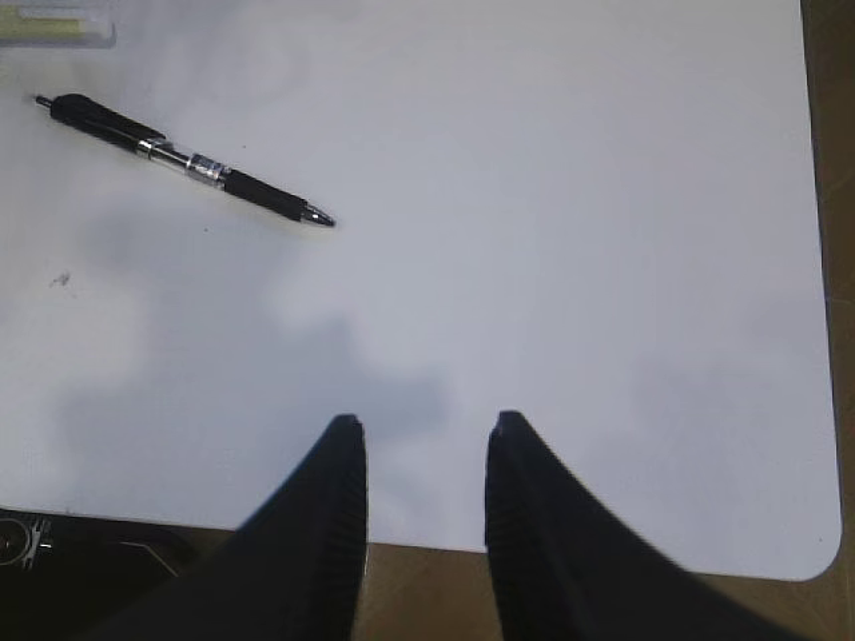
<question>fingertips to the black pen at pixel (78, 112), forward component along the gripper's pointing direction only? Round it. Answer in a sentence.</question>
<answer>For the fingertips to be even with the black pen at pixel (78, 112), the arm must advance 22 cm.</answer>
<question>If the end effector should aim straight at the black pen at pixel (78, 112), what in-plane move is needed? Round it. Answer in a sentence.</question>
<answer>Before approaching the black pen at pixel (78, 112), the arm must first move 15 cm to the left and 2 cm up.</answer>
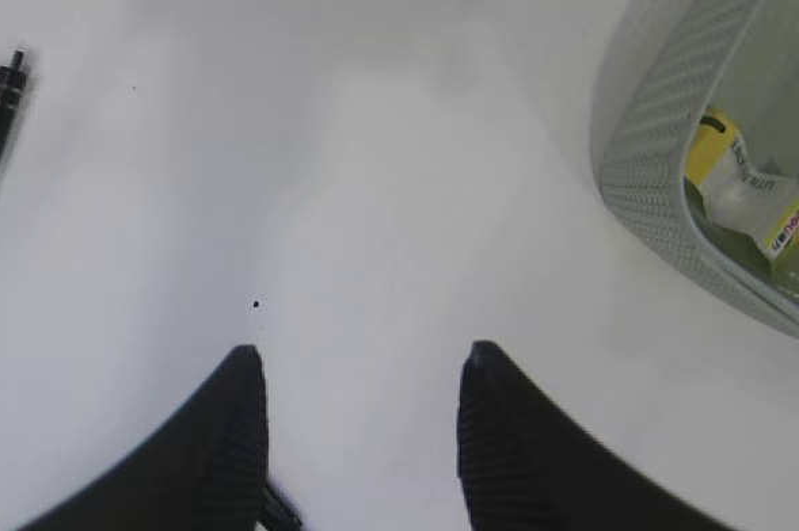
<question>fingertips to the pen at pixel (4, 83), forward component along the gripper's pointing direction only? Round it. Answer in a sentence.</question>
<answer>For the fingertips to be even with the pen at pixel (4, 83), the arm must advance 20 cm.</answer>
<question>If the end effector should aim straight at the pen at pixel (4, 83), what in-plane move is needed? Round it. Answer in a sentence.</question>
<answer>Before approaching the pen at pixel (4, 83), the arm must first move 16 cm to the left and 1 cm up.</answer>
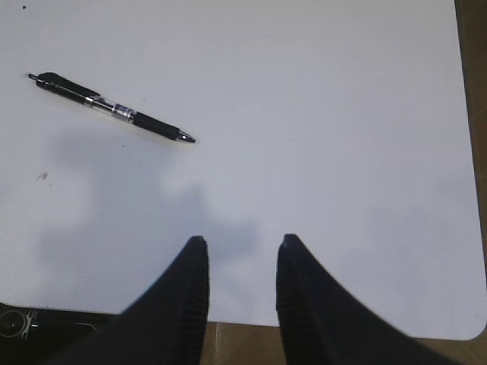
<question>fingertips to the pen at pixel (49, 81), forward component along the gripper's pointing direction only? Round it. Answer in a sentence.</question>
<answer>For the fingertips to be even with the pen at pixel (49, 81), the arm must advance 22 cm.</answer>
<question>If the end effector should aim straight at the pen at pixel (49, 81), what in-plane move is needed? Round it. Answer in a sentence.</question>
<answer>Before approaching the pen at pixel (49, 81), the arm must first move 15 cm to the left and 1 cm up.</answer>
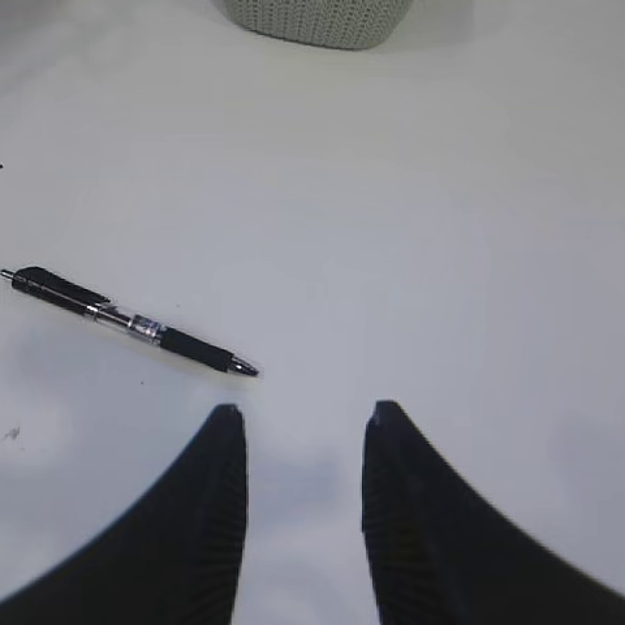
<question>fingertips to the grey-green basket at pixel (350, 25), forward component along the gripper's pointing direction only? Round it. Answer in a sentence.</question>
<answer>For the fingertips to be even with the grey-green basket at pixel (350, 25), the arm must advance 36 cm.</answer>
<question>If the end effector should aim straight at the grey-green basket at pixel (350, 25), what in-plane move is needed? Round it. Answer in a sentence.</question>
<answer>Before approaching the grey-green basket at pixel (350, 25), the arm must first move 4 cm to the right and 6 cm up.</answer>
